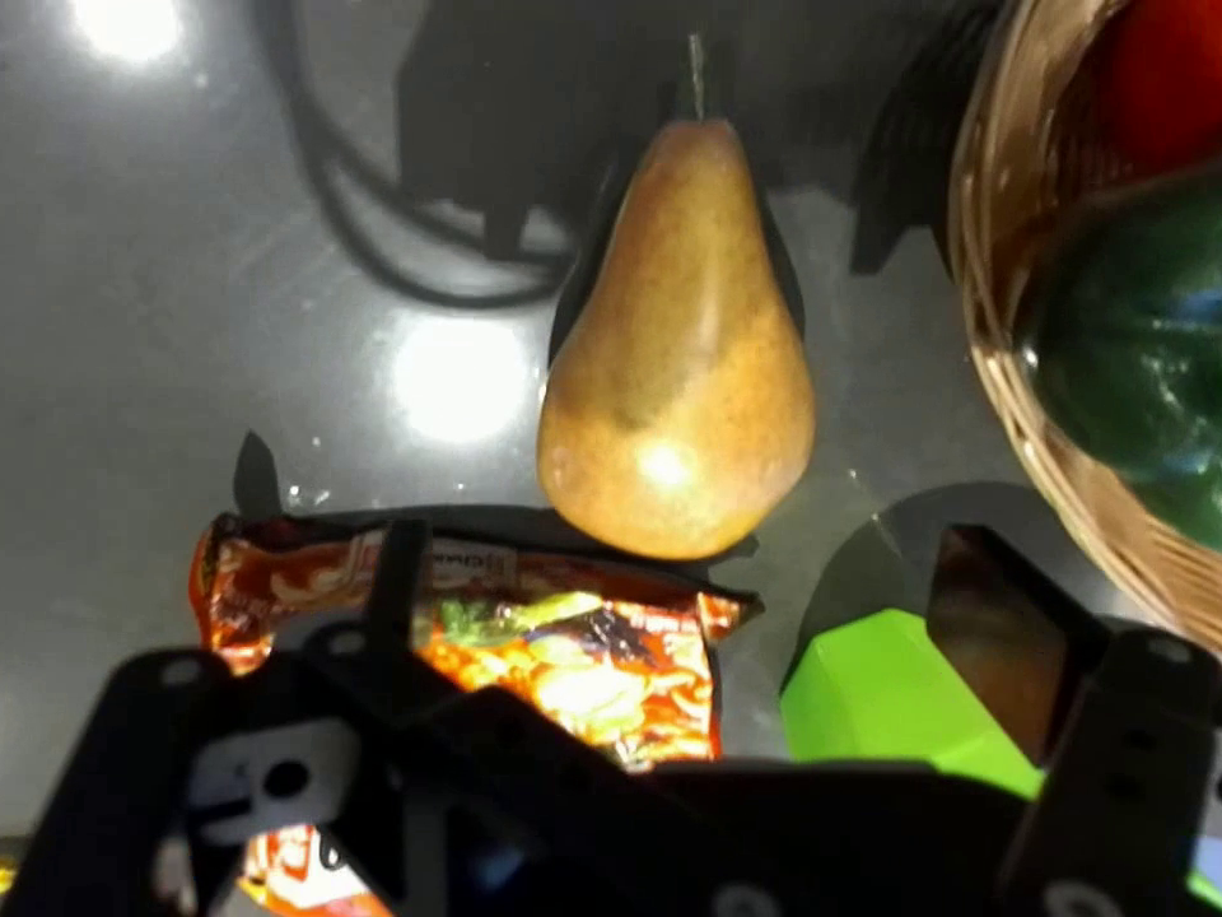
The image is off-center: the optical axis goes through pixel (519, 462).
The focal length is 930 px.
Input: The camera defines the axes x right, y up, z backward. What's the position of the food packet relative to it in centimetres?
Output: 1.8, -4.8, -26.2
Input: With the camera at the origin and axes x right, y up, z backward, what are the coordinates of the brown-yellow pear in centimetres?
Output: 3.6, 0.7, -21.1
